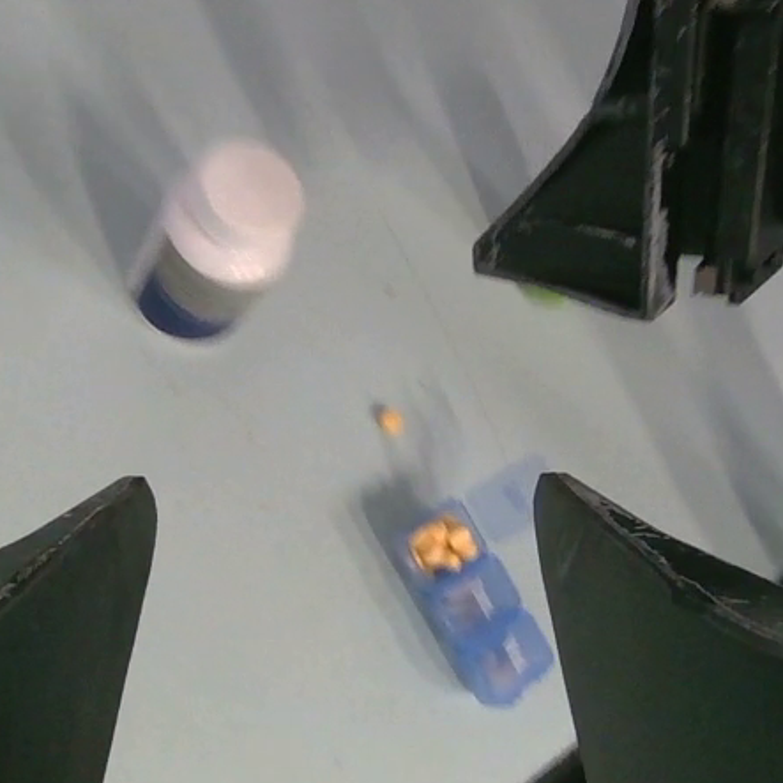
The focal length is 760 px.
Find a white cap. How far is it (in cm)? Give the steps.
Pixel: (237, 200)
Edge pixels: (216, 282), (258, 143)
Size in the image = sqrt((258 - 216)^2 + (282 - 143)^2) = 145 px
Actual size ≈ 5.2 cm
Depth = focal length * actual size / size in the image = 760 * 5.2 / 145 = 27.3 cm
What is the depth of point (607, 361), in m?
0.453
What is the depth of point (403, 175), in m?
0.425
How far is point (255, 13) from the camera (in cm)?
41.4
